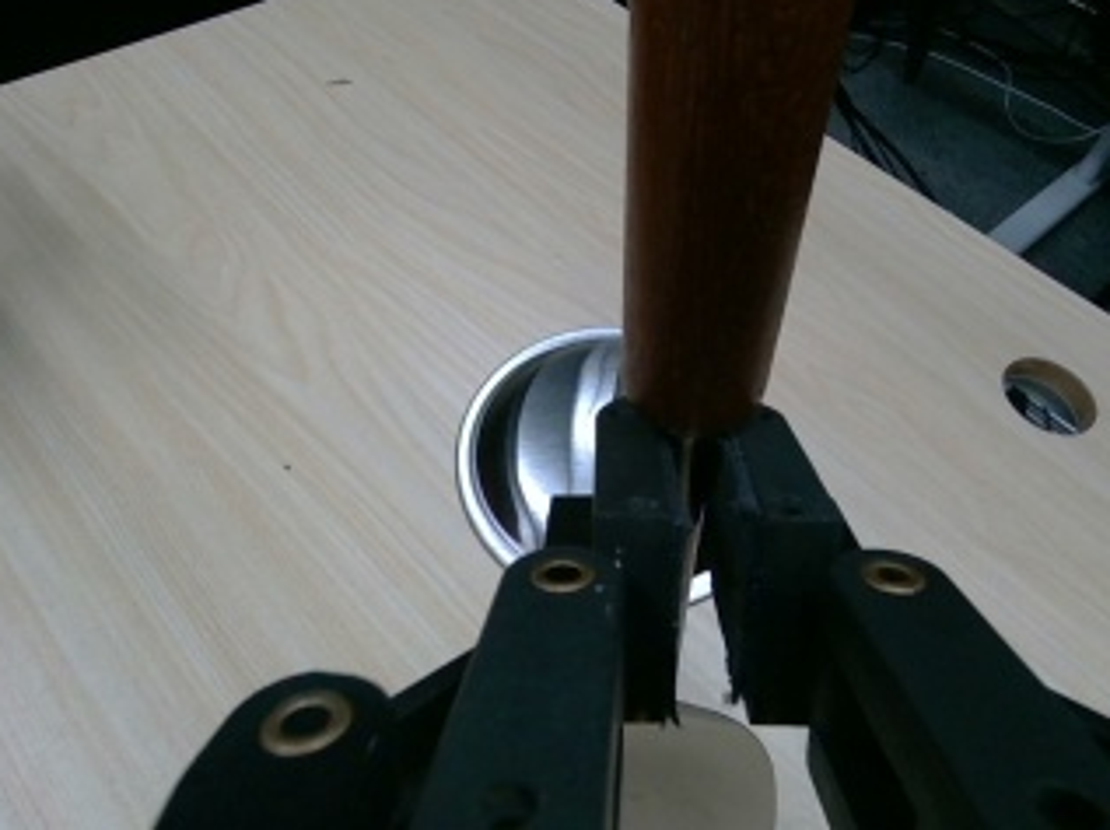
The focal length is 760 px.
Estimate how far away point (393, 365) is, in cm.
36.4
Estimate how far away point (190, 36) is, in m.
0.498
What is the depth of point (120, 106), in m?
0.452
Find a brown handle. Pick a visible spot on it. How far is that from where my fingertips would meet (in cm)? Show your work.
Where the fingertips would meet: pixel (678, 453), depth ≈ 11.2 cm
Brown handle: pixel (737, 50), depth ≈ 6.5 cm
Ahead = object depth - fingertip depth = 6.5 - 11.2 = -4.7 cm
Right of the fingertips ≈ 0.1 cm
Down from the fingertips ≈ -3.7 cm
Total distance = √(ahead² + right² + down²) = √((-4.7)² + 0.1² + (-3.7)²) = 6.0 cm
